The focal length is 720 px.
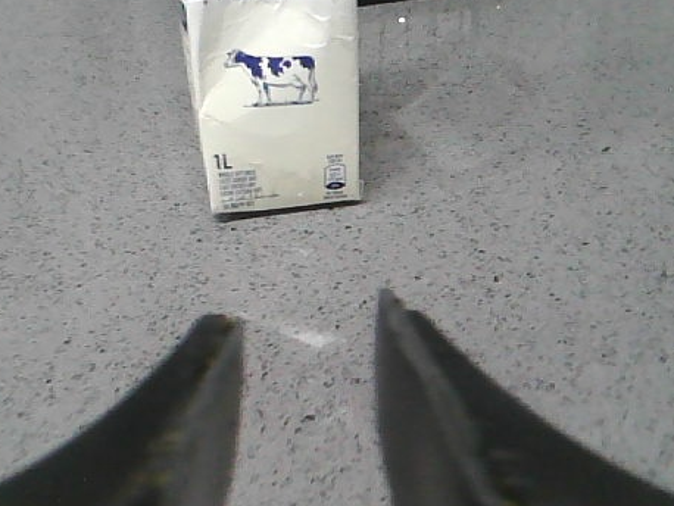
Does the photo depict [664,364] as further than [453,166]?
No

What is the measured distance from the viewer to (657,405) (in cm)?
26.2

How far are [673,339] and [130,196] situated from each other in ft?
0.840

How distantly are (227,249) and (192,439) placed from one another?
25.3 centimetres

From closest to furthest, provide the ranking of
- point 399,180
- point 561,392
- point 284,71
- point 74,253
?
point 561,392 < point 284,71 < point 74,253 < point 399,180

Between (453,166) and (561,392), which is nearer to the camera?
(561,392)

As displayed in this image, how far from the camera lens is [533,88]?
0.428 m

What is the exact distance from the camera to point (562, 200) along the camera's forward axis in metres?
0.348

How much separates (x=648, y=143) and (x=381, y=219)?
0.494 feet

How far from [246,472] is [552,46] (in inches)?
13.69

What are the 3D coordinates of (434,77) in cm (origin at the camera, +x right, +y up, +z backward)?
(6.1, 11.0, -44.6)

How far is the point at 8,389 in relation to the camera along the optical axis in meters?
0.280

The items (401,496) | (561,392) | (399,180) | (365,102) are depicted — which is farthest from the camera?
(365,102)

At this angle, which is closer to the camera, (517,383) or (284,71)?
(517,383)

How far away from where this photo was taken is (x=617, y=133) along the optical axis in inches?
15.32

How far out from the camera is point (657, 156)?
1.218ft

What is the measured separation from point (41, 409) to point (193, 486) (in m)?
0.211

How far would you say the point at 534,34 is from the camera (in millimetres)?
483

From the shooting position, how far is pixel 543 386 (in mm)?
270

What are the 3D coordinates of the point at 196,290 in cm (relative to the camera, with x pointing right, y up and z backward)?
(-6.1, -1.6, -31.5)

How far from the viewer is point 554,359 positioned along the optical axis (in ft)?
0.913

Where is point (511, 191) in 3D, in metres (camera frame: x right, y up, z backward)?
(0.085, 0.030, -0.356)

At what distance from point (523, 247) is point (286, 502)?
0.504 feet
